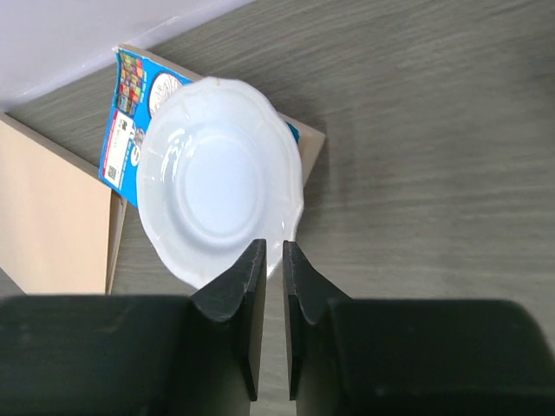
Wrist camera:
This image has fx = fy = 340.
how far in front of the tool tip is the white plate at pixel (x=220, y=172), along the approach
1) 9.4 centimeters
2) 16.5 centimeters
1) 9.4 centimeters
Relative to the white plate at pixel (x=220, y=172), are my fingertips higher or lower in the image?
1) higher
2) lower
2) lower
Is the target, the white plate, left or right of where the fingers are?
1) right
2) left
2) left
